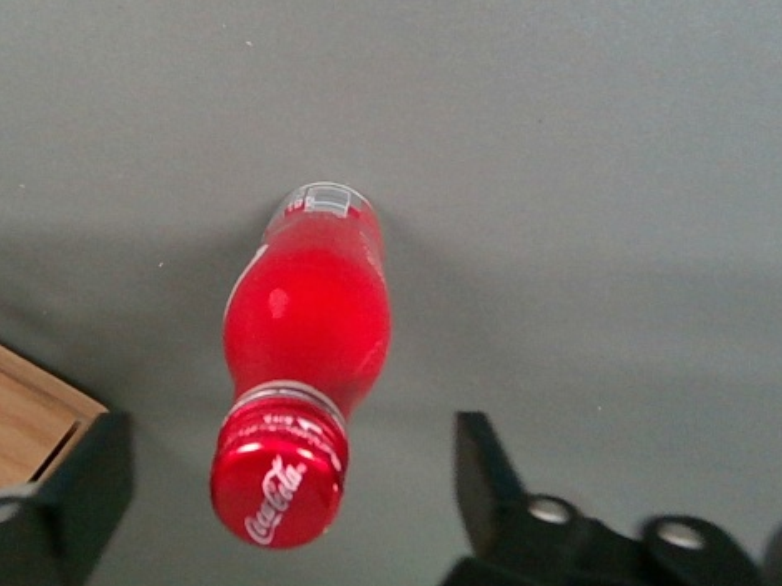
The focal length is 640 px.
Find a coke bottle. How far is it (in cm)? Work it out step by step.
Position in the image: (308, 318)
Opposite edges: (227, 359), (378, 372)
Apparent span = √((378 - 227)² + (372 - 359)²) = 152 px
Actual span ≈ 4.2 cm
Depth = focal length × actual span / apparent span = 640 × 4.2 / 152 = 17.7 cm
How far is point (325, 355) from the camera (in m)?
0.167
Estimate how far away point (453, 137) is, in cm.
28.7
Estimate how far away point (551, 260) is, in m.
0.300
